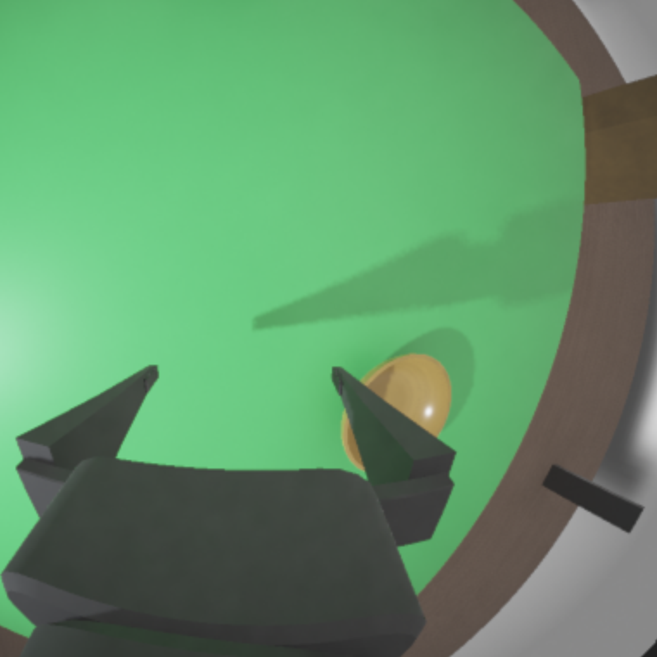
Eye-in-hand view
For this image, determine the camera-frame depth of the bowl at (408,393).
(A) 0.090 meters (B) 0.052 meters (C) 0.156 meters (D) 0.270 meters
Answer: D
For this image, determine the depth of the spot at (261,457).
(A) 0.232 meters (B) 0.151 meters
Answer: A
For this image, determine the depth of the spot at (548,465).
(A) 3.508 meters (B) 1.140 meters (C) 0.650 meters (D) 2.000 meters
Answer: D
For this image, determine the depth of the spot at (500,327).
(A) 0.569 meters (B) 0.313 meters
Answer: B
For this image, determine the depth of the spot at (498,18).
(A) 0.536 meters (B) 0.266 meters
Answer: B
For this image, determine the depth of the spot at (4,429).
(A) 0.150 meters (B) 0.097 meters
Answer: A
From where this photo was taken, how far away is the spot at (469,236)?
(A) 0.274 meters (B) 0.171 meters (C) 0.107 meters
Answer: A
